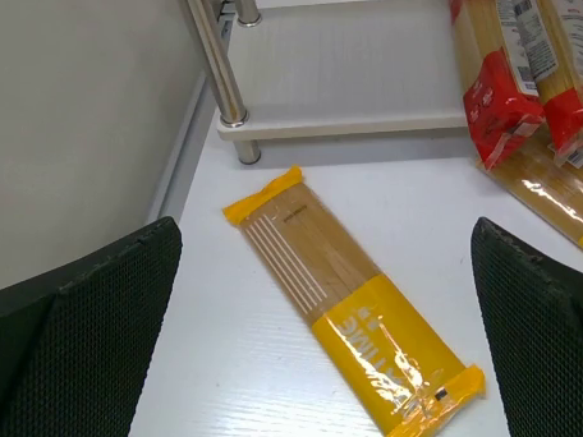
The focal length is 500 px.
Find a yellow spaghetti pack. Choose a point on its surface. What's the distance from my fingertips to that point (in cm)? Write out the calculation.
Where the fingertips would meet: at (322, 224), depth ~ 14.9 cm
Yellow spaghetti pack: at (403, 373), depth ~ 39.7 cm
Forward = object depth - fingertip depth = 39.7 - 14.9 = 24.8 cm
Right of the fingertips ~ 5.4 cm
Down from the fingertips ~ 14.7 cm
Straight-line distance = sqrt(forward**2 + right**2 + down**2) = sqrt(24.8**2 + 5.4**2 + 14.7**2) = 29.3 cm
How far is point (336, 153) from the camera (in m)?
0.561
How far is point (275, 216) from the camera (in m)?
0.495
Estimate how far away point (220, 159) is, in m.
0.569
